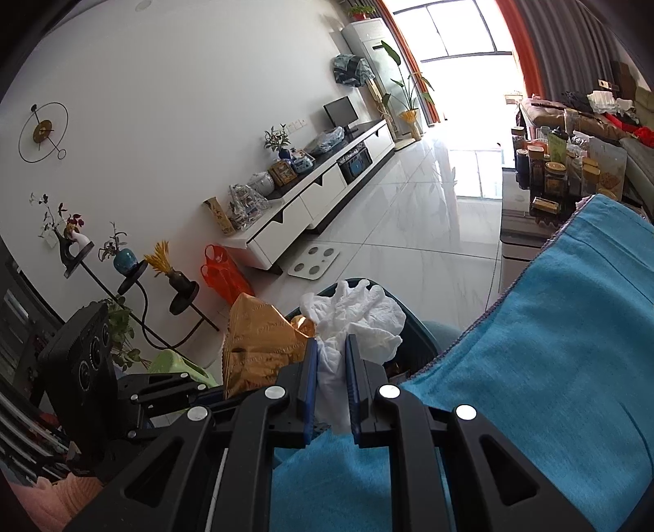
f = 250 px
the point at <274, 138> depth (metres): 1.61
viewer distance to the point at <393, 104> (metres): 2.23
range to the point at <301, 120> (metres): 1.80
